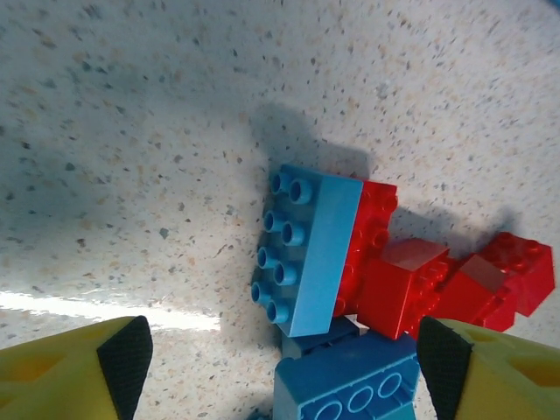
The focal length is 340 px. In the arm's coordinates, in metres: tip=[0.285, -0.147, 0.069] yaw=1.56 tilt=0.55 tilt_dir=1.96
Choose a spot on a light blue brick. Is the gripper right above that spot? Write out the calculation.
Light blue brick: at (306, 254)
Going straight down, the gripper lands at: (216, 258)
Offset right in the picture ~ 0.024 m
Offset up in the picture ~ 0.008 m
Picture right, in the arm's axes = (cos(yaw), sin(yaw)) = (cos(1.56), sin(1.56)) = (0.011, 1.000)
Picture up, in the arm's axes = (-sin(yaw), cos(yaw)) = (-1.000, 0.011)
Move = offset right * picture right + offset up * picture up = 0.024 * (0.011, 1.000) + 0.008 * (-1.000, 0.011) = (-0.008, 0.024) m
New position = tip + move = (0.285, -0.147) + (-0.008, 0.024) = (0.277, -0.123) m
Length of the move = sqrt((-0.008)**2 + 0.024**2) = 0.025 m
Lined up (within 0.02 m)? 0.025 >= 0.02, so no
